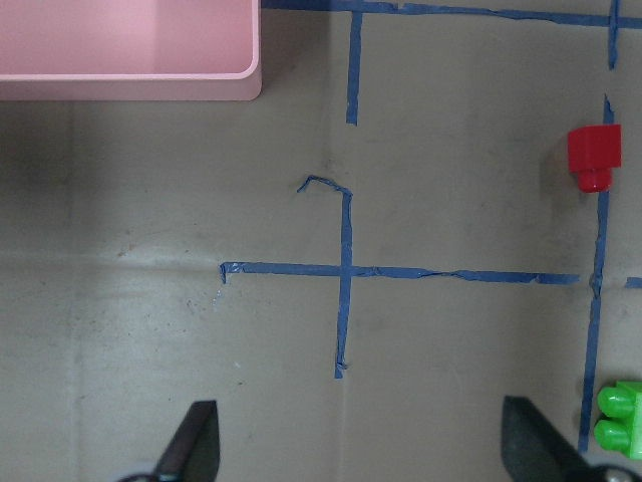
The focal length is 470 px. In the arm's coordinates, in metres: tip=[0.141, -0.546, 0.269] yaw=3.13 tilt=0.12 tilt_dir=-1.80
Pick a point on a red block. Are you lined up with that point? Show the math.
Red block: at (592, 156)
Going straight down, the gripper lands at: (329, 304)
Offset right in the image ≈ 0.228 m
Offset up in the image ≈ 0.128 m
Image right, in the arm's axes = (cos(yaw), sin(yaw)) = (cos(3.13), sin(3.13)) = (-1.000, 0.012)
Image up, in the arm's axes = (-sin(yaw), cos(yaw)) = (-0.012, -1.000)
Move = offset right × image right + offset up × image up = 0.228 × (-1.000, 0.012) + 0.128 × (-0.012, -1.000) = (-0.230, -0.125) m
Target = tip + move = (0.141, -0.546) + (-0.230, -0.125) = (-0.089, -0.671) m
Length of the move = √((-0.230)² + (-0.125)²) = 0.262 m
Lined up (within 0.02 m)? 0.262 ≥ 0.02, so no
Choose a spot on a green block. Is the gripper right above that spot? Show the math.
Green block: at (619, 417)
Going straight down, the gripper lands at: (329, 304)
Offset right in the image ≈ 0.264 m
Offset up in the image ≈ -0.109 m
Image right, in the arm's axes = (cos(yaw), sin(yaw)) = (cos(3.13), sin(3.13)) = (-1.000, 0.012)
Image up, in the arm's axes = (-sin(yaw), cos(yaw)) = (-0.012, -1.000)
Move = offset right × image right + offset up × image up = 0.264 × (-1.000, 0.012) + (-0.109) × (-0.012, -1.000) = (-0.263, 0.112) m
Target = tip + move = (0.141, -0.546) + (-0.263, 0.112) = (-0.122, -0.434) m
Length of the move = √((-0.263)² + 0.112²) = 0.286 m
Lined up (within 0.02 m)? 0.286 ≥ 0.02, so no
